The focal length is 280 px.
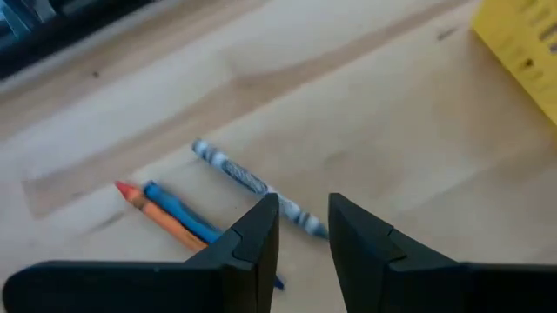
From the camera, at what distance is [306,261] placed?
0.486ft

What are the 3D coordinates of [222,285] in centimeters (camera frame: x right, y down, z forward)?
(-0.7, 1.5, 3.4)

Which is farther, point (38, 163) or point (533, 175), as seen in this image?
point (38, 163)

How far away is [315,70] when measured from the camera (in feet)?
0.534

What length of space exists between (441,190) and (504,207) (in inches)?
1.26

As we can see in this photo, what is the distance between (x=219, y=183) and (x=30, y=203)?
0.115m

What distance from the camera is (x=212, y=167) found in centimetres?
15.9

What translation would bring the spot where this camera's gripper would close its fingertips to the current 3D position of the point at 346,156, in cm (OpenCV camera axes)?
(2.6, -2.0, 4.5)

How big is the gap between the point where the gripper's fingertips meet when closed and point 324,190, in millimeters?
45

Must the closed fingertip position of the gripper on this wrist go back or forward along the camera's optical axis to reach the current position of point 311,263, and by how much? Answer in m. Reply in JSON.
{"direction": "forward", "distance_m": 0.038}

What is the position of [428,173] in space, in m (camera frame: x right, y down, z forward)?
(0.079, 0.008, 0.150)

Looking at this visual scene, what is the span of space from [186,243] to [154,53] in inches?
4.54

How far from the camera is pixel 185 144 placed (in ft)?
0.533

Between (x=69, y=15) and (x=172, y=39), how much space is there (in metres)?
0.062

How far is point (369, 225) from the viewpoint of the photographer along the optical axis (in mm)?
76

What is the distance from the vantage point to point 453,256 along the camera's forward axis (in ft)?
0.469

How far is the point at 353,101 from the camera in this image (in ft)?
0.520

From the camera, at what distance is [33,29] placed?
0.531 feet

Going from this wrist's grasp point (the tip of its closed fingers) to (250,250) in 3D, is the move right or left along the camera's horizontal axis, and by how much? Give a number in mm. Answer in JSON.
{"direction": "left", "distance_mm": 17}

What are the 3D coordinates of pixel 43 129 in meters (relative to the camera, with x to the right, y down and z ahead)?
(-0.145, -0.018, 0.170)

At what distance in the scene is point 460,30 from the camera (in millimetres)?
160

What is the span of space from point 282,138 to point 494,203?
0.116 metres

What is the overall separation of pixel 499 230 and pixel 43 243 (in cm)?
24.9
